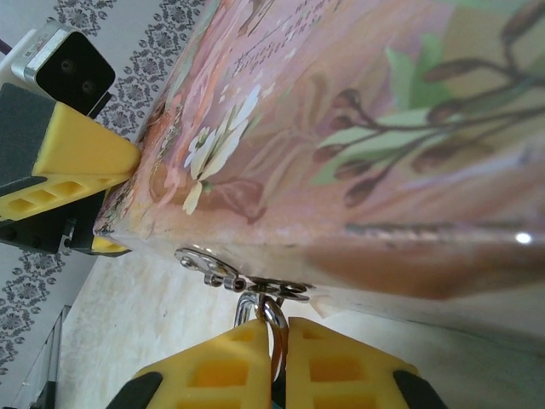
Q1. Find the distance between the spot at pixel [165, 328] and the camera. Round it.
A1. Maybe 25 centimeters.

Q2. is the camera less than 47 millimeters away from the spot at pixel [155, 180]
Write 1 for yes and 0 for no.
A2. 0

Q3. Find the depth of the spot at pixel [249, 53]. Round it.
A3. 9 centimeters, roughly.

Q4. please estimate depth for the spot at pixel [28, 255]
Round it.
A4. Looks like 59 centimeters.

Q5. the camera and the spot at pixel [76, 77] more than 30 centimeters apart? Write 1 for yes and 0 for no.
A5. 0

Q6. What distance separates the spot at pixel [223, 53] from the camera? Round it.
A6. 11 centimeters, roughly.

